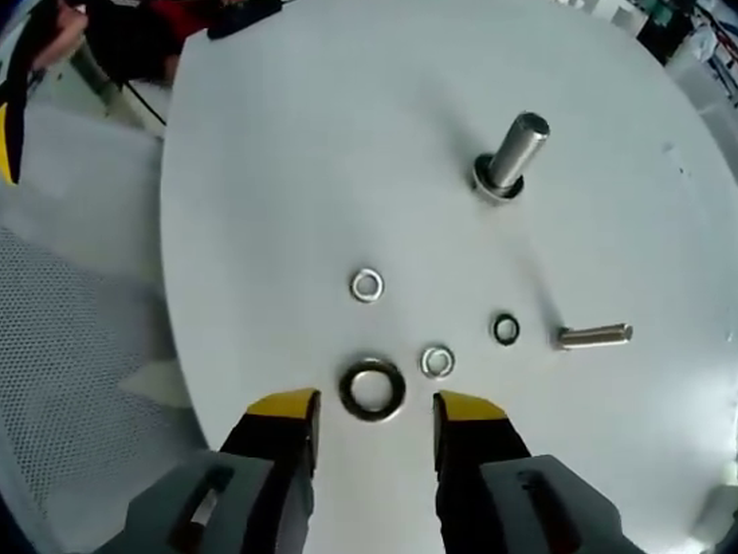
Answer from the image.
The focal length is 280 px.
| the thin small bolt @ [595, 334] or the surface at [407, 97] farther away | The surface at [407, 97]. |
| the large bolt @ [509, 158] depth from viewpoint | 13 cm. |
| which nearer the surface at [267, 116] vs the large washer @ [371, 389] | The large washer @ [371, 389]. |
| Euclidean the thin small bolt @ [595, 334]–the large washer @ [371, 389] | 12 cm. |
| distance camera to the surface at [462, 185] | 17 cm. |
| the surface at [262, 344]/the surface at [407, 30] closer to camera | The surface at [262, 344]. |
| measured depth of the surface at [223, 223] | 17 cm. |
